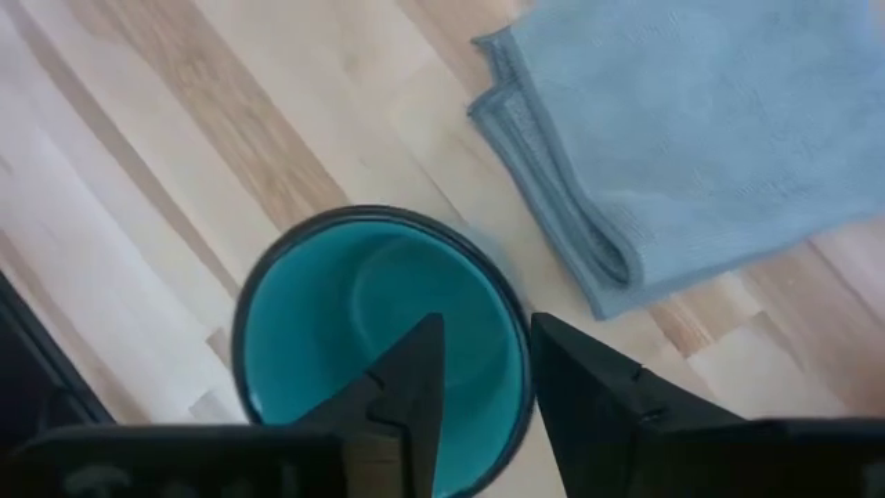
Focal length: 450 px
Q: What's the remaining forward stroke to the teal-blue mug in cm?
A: approximately 13.2 centimeters
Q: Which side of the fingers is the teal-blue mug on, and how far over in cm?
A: 5.1 centimeters to the left
